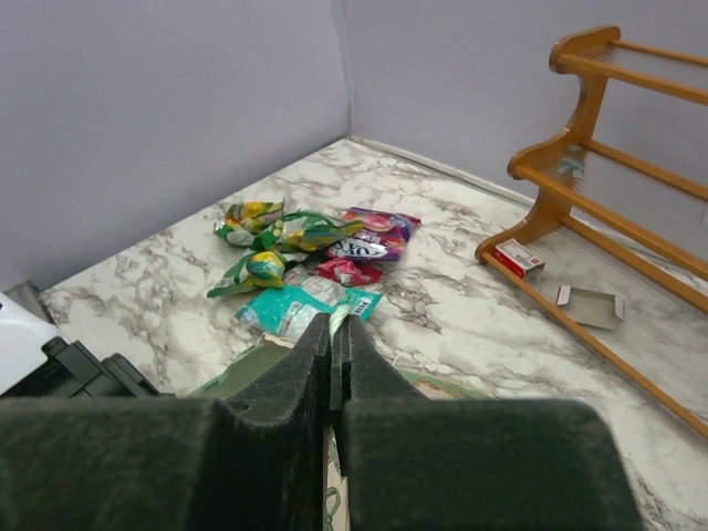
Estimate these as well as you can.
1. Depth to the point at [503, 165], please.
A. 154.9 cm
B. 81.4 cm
B
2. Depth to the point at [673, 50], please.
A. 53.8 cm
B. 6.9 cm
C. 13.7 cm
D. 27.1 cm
A
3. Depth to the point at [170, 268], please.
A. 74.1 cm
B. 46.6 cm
A
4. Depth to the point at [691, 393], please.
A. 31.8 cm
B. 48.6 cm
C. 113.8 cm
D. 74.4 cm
B
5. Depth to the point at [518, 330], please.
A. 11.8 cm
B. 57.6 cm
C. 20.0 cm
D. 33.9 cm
B
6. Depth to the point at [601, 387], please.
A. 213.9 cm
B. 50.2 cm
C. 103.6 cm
B
